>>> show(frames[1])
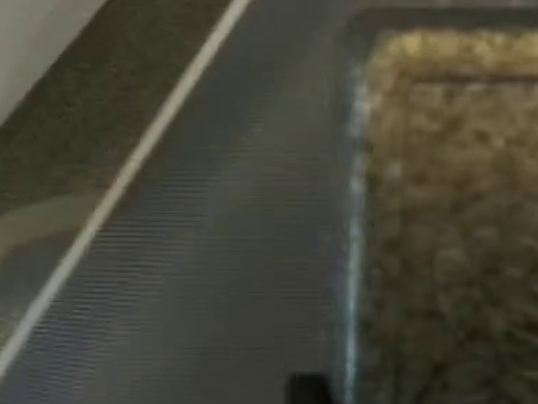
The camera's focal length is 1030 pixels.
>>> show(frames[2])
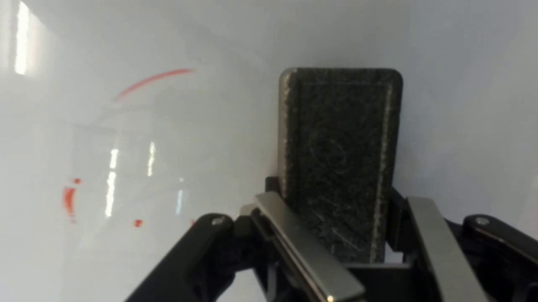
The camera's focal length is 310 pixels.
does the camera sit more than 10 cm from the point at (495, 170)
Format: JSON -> {"value": true}
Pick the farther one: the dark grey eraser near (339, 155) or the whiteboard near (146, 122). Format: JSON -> {"value": "whiteboard"}
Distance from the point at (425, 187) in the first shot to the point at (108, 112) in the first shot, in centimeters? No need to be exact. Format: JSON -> {"value_cm": 105}
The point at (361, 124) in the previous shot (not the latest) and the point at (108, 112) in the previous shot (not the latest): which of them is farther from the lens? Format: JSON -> {"value": "point at (108, 112) in the previous shot (not the latest)"}
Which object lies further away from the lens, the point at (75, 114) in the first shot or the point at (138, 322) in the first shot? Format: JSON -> {"value": "point at (75, 114) in the first shot"}
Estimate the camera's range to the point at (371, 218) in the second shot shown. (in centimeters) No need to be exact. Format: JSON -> {"value_cm": 14}
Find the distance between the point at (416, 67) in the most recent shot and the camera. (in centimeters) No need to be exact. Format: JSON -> {"value_cm": 17}
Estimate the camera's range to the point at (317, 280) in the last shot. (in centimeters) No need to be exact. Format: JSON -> {"value_cm": 8}
